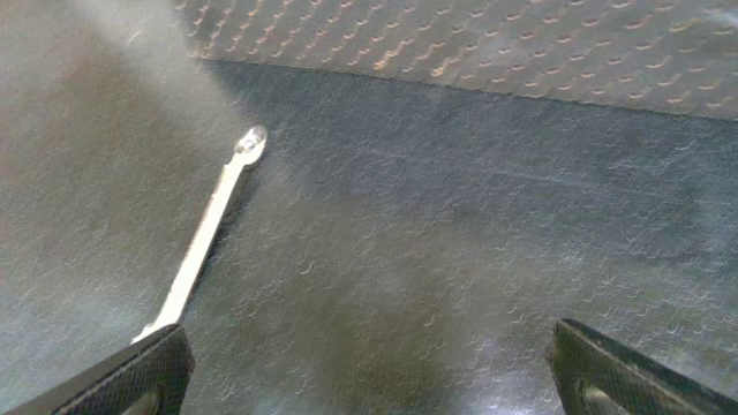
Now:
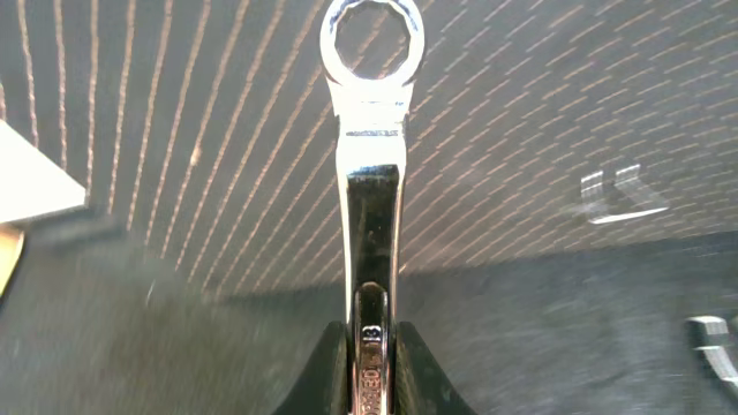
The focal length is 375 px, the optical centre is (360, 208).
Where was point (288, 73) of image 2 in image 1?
out of view
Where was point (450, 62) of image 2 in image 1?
out of view
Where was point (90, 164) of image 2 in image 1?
out of view
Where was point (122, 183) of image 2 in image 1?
out of view
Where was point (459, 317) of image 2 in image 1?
[491, 136]
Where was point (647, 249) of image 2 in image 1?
out of view
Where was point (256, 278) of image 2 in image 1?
[258, 32]
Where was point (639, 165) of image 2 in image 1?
out of view
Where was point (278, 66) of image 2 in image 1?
out of view
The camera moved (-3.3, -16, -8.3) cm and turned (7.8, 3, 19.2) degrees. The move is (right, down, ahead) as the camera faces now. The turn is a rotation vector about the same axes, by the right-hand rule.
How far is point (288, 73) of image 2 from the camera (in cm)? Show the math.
Match in image 1: out of view, so can't triangulate
Depth by eye ≈ 24.5 cm
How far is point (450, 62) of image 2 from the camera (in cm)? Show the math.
Match in image 1: out of view, so can't triangulate
Depth by eye ≈ 23.9 cm
